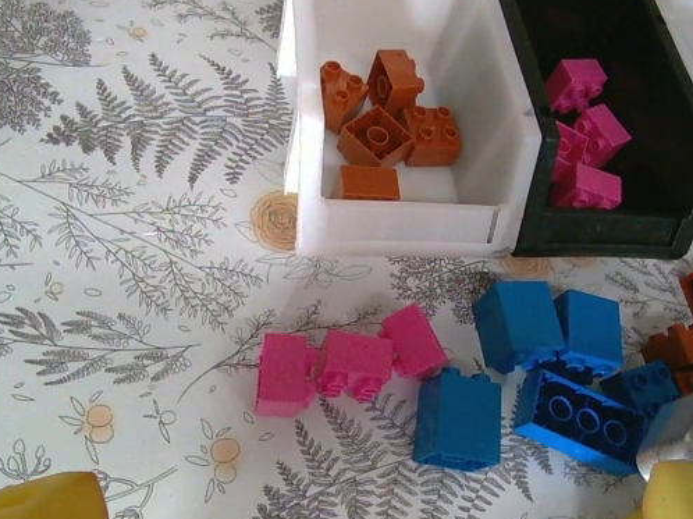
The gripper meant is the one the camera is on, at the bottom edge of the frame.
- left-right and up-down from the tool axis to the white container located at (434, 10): Right 4.3 centimetres / up 8.6 centimetres
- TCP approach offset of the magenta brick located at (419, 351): 15.2 centimetres
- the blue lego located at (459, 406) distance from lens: 25.2 centimetres
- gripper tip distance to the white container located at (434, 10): 33.5 centimetres
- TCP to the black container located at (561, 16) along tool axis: 33.9 centimetres
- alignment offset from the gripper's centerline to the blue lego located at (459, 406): Right 4.2 centimetres / down 8.5 centimetres
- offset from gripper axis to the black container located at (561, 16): Right 13.0 centimetres / up 8.3 centimetres
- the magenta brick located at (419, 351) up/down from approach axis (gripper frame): Down 6.5 centimetres
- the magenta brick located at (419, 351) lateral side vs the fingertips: Right
